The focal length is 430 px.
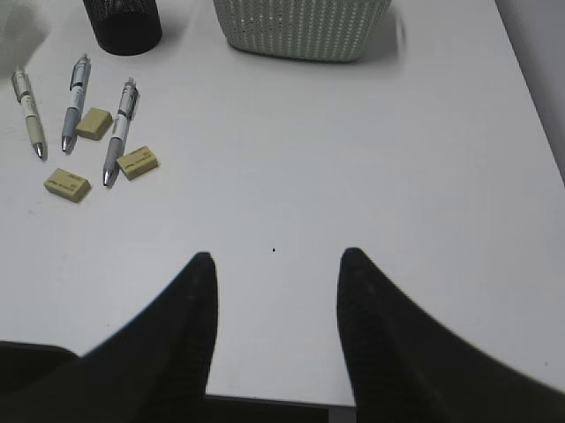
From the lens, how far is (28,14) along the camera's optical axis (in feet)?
1.766

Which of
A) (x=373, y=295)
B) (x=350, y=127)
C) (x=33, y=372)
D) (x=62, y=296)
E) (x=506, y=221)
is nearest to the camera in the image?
(x=373, y=295)

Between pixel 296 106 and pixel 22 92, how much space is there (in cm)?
28.7

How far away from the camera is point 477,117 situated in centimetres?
47.0

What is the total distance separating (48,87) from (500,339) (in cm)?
49.4

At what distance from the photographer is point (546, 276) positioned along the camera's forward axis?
36.6cm

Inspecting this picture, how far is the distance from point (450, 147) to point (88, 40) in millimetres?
428

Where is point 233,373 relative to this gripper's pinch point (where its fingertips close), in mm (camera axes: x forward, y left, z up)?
(190, 35, -102)

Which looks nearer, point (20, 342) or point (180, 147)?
point (20, 342)

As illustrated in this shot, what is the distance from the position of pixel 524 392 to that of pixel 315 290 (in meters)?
0.293

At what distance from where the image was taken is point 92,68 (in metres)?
0.489

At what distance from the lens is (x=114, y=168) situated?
1.335 feet

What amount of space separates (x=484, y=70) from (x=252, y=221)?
34.1 centimetres

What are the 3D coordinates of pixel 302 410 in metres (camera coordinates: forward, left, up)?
(0.302, -0.013, -0.149)

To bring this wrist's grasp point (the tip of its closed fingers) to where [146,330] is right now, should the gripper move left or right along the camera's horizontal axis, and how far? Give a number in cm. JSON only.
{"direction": "left", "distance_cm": 2.4}

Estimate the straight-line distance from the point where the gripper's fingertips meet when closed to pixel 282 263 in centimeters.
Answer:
24.2

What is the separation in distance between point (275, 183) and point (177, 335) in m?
0.332

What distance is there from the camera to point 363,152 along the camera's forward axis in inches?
17.14

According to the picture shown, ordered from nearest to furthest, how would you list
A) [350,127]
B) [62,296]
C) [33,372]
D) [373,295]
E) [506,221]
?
1. [373,295]
2. [33,372]
3. [62,296]
4. [506,221]
5. [350,127]

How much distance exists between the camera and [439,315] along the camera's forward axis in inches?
13.48

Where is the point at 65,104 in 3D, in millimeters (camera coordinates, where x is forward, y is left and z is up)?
(455, 228, 95)

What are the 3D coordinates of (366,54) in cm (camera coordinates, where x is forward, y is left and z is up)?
(52.6, -10.0, 17.1)

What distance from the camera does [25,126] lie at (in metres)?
0.438

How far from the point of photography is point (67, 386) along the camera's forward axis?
62 mm

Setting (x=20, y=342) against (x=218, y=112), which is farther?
(x=218, y=112)

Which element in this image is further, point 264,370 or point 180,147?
point 180,147

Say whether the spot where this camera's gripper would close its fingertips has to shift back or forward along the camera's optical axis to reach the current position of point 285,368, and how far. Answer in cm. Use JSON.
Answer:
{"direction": "forward", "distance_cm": 19.4}
